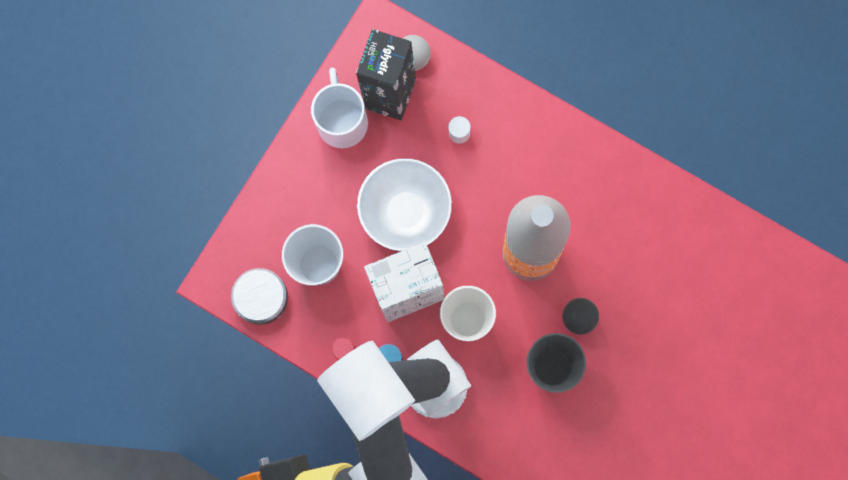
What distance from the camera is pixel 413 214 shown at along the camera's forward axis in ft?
7.074

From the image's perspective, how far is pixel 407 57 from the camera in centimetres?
201.5

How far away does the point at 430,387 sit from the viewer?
1730 millimetres

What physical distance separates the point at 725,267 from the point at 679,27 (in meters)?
1.026

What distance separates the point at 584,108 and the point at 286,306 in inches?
43.23

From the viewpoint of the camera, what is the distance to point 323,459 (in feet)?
9.439

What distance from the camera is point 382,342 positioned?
2.127m

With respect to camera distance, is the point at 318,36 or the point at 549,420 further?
the point at 318,36

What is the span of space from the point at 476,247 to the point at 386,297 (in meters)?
0.233

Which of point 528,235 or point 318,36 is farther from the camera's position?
point 318,36

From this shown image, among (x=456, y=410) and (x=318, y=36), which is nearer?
(x=456, y=410)

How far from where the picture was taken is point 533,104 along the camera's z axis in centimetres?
218.5

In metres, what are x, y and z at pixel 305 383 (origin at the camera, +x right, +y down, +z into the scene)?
(-0.251, 0.304, 2.905)

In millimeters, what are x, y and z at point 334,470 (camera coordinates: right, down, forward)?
(-110, 284, 1688)

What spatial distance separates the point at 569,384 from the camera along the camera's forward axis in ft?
6.722

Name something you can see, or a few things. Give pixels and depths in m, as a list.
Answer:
- box [386, 74]: 1.994 m
- can [259, 296]: 2.109 m

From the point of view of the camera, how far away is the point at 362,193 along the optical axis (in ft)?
6.961

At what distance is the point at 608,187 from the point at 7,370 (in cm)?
145.3
